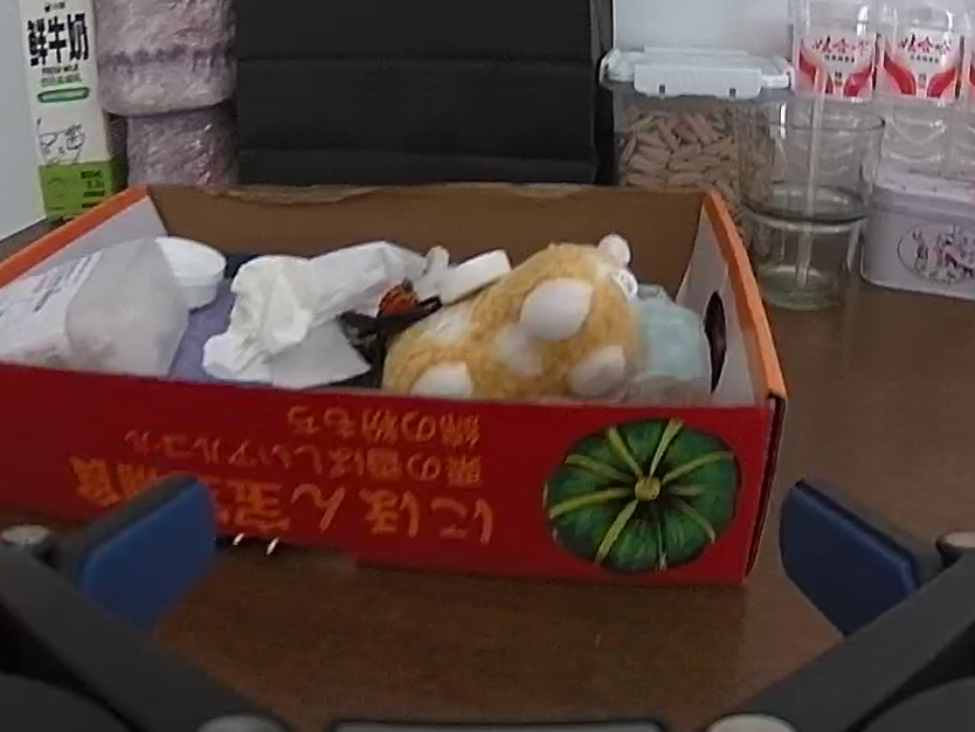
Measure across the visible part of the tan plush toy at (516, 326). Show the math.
Actual size: about 9.0 cm
Opposite edges: (395, 341), (635, 313)
Size in the image = sqrt((635 - 395)^2 + (341 - 313)^2) = 242 px
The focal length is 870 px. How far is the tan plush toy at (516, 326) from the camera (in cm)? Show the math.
Depth = focal length * actual size / size in the image = 870 * 9.0 / 242 = 32.4 cm
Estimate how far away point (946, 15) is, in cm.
52.1
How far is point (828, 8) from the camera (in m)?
0.537
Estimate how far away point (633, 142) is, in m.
0.540
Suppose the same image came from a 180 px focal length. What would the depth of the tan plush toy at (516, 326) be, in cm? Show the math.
Depth = focal length * actual size / size in the image = 180 * 9.0 / 242 = 6.7 cm
